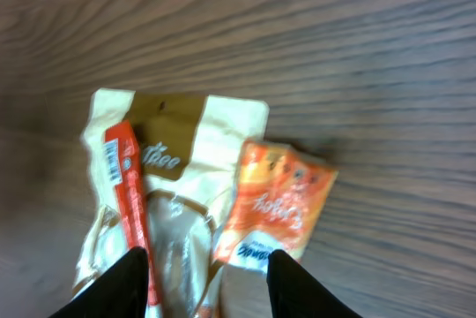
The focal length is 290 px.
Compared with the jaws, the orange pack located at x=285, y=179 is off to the right.
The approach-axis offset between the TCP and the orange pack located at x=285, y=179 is 6.4 cm.
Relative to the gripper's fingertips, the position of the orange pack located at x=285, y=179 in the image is higher.
